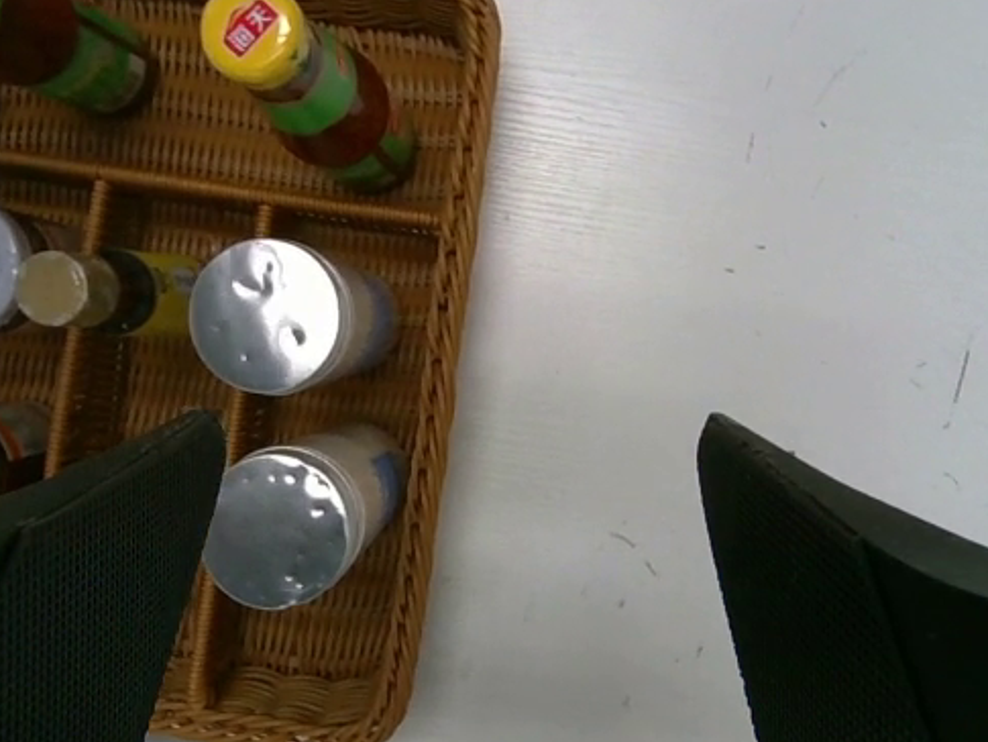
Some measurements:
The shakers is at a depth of 29.0 cm.
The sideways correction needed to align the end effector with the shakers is 6.7 cm left.
